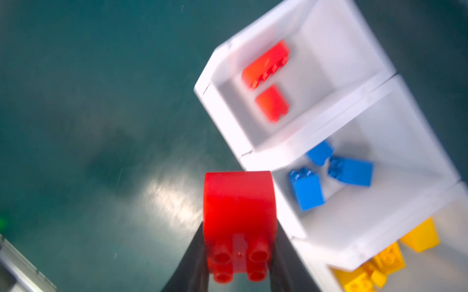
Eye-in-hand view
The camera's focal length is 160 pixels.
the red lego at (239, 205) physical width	0.032m.
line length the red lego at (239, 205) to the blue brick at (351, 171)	0.213m.
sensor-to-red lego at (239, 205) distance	0.071m.
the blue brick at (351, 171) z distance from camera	0.217m.
